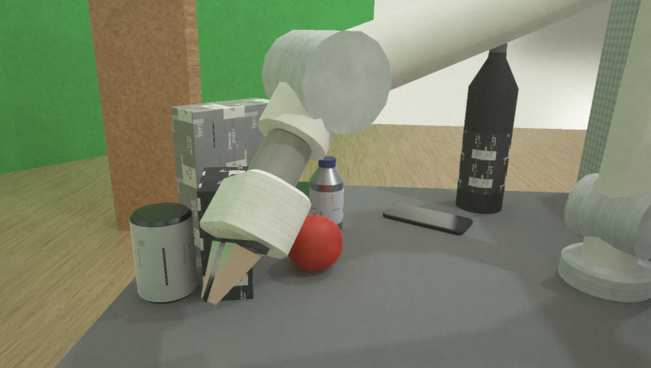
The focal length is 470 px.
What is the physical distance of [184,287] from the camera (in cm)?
58.9

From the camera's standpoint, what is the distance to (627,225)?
0.574m

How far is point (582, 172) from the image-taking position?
1.005 meters

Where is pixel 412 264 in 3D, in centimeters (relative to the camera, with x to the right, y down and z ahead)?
(12.9, 11.9, 69.7)

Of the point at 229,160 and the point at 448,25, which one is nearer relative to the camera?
the point at 448,25

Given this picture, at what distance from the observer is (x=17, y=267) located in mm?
2014

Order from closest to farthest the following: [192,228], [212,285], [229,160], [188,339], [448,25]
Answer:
[212,285] → [448,25] → [188,339] → [192,228] → [229,160]

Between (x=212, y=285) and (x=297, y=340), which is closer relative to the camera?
(x=212, y=285)

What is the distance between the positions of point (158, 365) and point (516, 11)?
19.54 inches

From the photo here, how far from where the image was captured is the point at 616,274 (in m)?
0.606

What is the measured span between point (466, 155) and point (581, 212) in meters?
0.288

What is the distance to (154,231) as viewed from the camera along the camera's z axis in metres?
0.551

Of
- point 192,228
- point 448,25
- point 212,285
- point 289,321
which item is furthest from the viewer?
point 192,228

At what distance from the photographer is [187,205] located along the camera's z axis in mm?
704

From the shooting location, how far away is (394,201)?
95.4cm

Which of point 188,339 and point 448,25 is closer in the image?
point 448,25

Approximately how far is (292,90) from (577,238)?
2.043ft

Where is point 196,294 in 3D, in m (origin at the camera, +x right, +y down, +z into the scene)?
(-0.167, 0.143, 0.607)

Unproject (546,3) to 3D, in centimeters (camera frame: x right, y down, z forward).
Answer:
(21.5, -17.6, 45.8)

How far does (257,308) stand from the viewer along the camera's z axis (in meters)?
0.579

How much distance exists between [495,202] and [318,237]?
1.379ft

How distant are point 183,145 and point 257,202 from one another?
0.366 meters

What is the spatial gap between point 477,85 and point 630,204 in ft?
1.147
